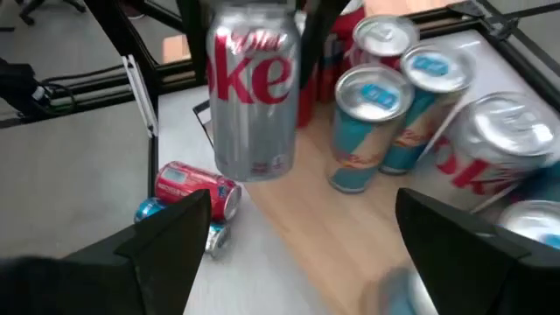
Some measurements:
Q1. For an observer way out past the red can at (x=181, y=178) and the blue-and-silver can at (x=436, y=66), facing the camera, which would be the foreground object, the blue-and-silver can at (x=436, y=66) or the red can at (x=181, y=178)?
A1. the red can

Q2. If you stood in front of the camera, facing it, which way, left or right, would you turn your head to look straight at the silver can at (x=493, y=145)?
A2. left

Q3. Seen by the camera, which item is not farther right, the silver can at (x=493, y=145) or the red can at (x=181, y=178)?
A3. the red can

Q4. If this image were projected onto a see-through screen, is the red can at (x=181, y=178) on the right or left for viewers behind the screen?
A4. right

Q5. Sliding a ruler held flat across the picture from its top edge downward, which of the blue-and-silver can at (x=436, y=66) or the silver can at (x=493, y=145) does the ruler reach first?
A5. the blue-and-silver can

